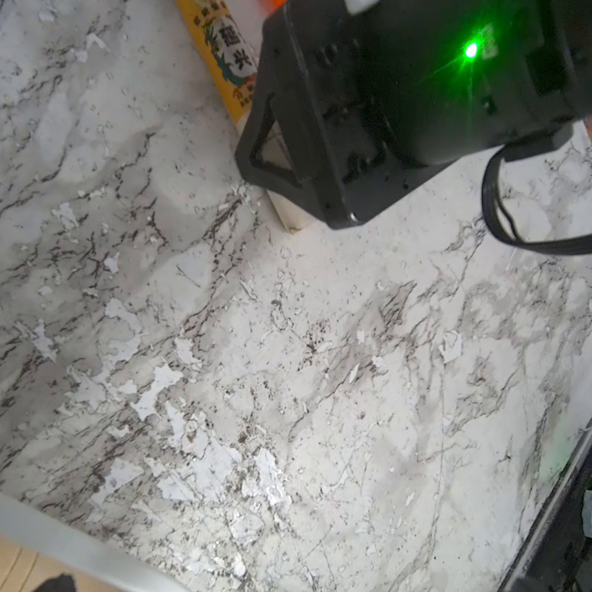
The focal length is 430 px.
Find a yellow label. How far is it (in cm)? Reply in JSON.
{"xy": [225, 52], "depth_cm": 21.5}
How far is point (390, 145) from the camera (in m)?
0.148
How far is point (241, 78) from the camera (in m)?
0.216
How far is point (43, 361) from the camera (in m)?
0.183
